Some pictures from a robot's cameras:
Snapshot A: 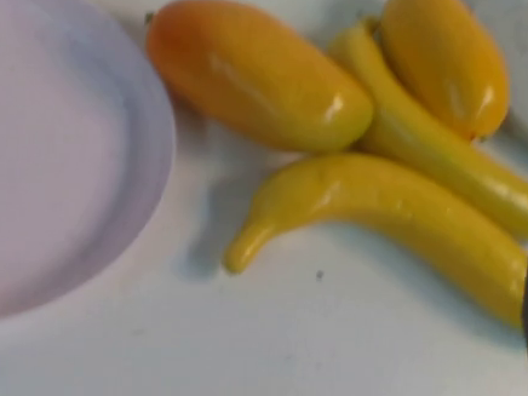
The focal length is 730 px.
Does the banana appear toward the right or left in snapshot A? Right.
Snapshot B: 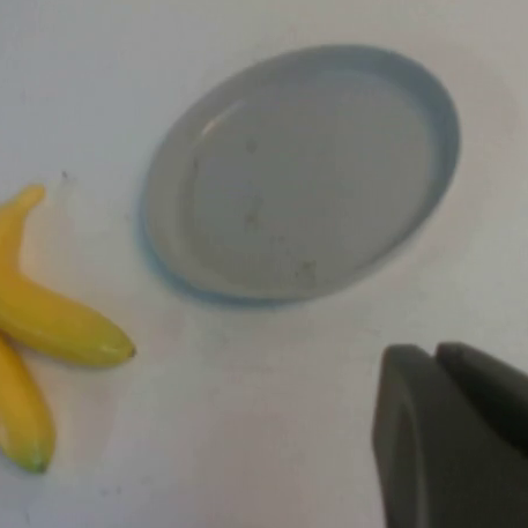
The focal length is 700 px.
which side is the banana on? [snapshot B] Left.
